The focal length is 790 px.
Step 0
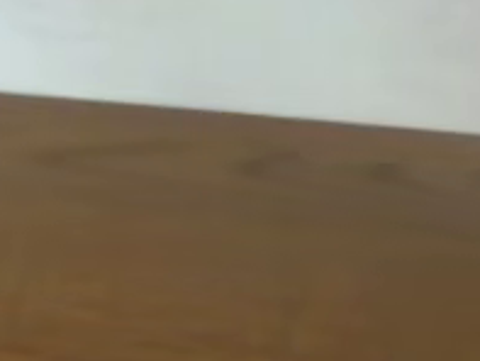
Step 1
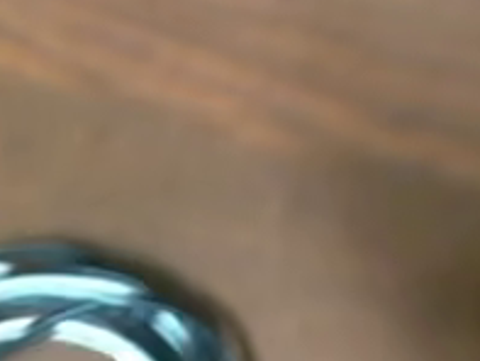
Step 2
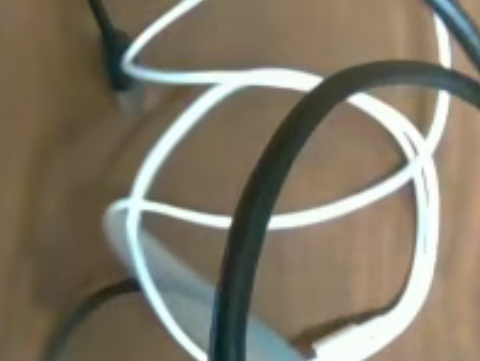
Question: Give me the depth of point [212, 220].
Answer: 12 in

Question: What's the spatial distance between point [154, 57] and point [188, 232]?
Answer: 3 in

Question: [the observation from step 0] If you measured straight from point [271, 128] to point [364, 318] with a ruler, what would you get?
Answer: 9 in

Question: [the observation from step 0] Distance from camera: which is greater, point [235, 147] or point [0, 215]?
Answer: point [235, 147]

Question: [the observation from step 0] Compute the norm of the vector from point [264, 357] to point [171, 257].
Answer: 4 in

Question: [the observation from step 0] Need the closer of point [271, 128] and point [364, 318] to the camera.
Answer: point [364, 318]

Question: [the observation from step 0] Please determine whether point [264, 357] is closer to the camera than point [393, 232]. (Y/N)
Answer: Y

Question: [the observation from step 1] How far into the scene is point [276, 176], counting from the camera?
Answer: 12 in

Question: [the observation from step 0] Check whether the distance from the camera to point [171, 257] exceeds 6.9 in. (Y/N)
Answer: Y

